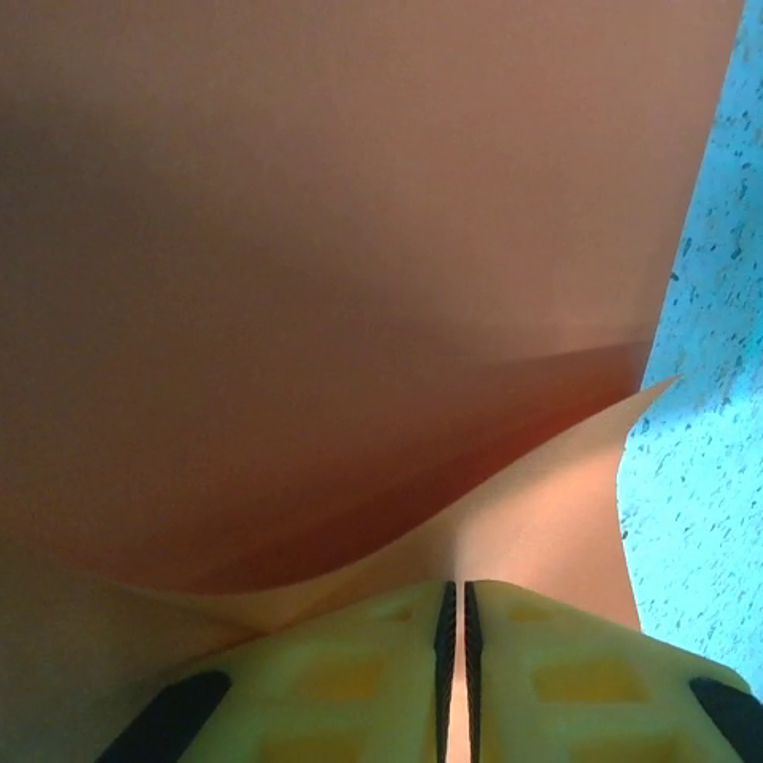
Prompt: Need the vertical delta between the gripper's pointing axis and the paper at pixel <309, 271> in tool coordinates. Give it in centimetres. Number only. Count down as positive.
Response: -5.5

Prompt: The paper at pixel <309, 271>, left or right of the fingertips, and how much, in centimetres? Number only. Count right as positive.
Response: -1.5

Prompt: Estimate depth: the paper at pixel <309, 271>. Give it in centimetres. Number only.
Response: 5.9

